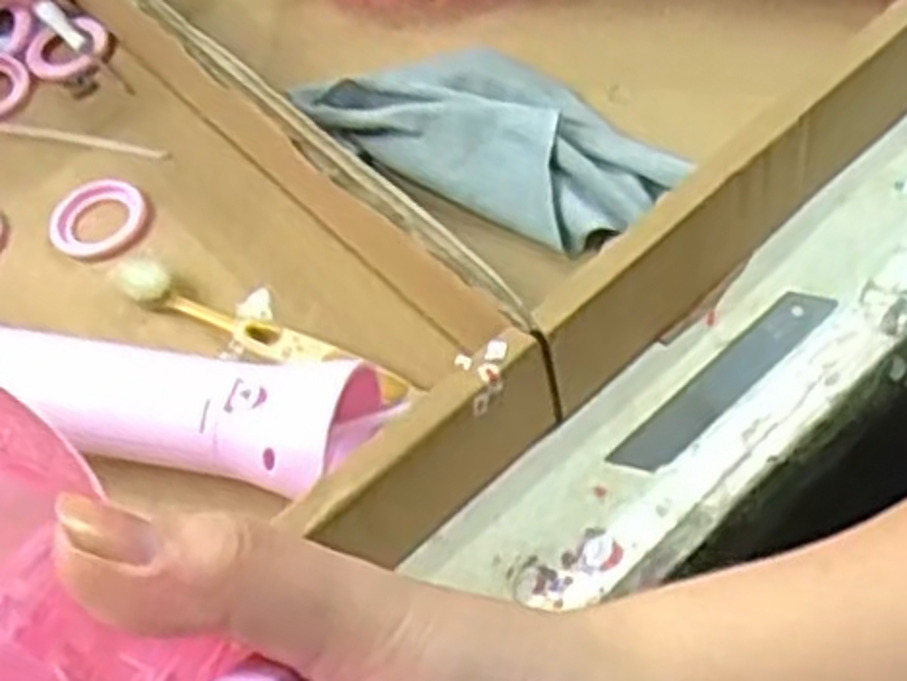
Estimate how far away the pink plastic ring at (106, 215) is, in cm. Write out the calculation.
Edge pixels: (48, 222), (151, 222)
Physical size ≈ 4.1 cm
Size in pixels = 151 - 48 = 103 px
Focal length ≈ 1180 px
Depth = focal length · physical size / size in pixels = 1180 · 4.1 / 103 = 47.0 cm
